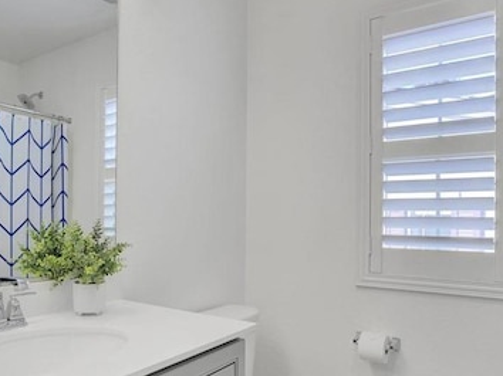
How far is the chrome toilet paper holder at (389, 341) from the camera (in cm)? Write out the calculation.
Endpoints: (352, 339), (400, 346)
True size ≈ 22.6 cm
Apparent size = √((400 - 352)² + (346 - 339)²) = 49 px
Focal length ≈ 420 px
Distance = focal length · true size / apparent size = 420 · 22.6 / 49 = 193.7 cm
